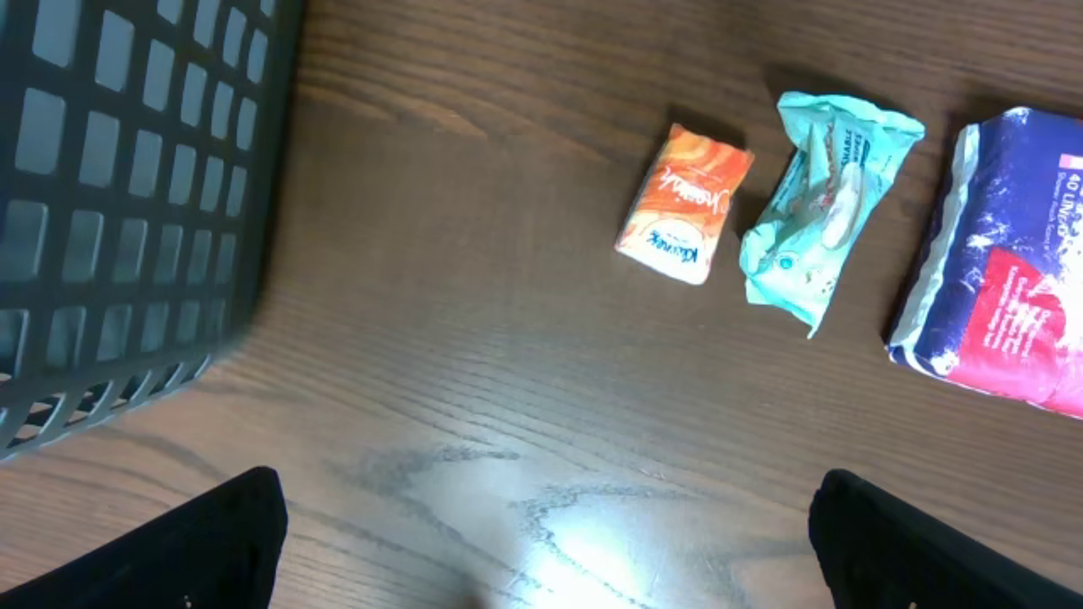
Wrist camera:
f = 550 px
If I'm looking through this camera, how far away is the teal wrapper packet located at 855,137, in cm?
The camera is 27 cm from the teal wrapper packet located at 855,137.
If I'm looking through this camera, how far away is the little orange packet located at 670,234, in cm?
The camera is 29 cm from the little orange packet located at 670,234.
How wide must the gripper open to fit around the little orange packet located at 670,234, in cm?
I'd estimate 5 cm.
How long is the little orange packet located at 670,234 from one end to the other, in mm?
About 72 mm.
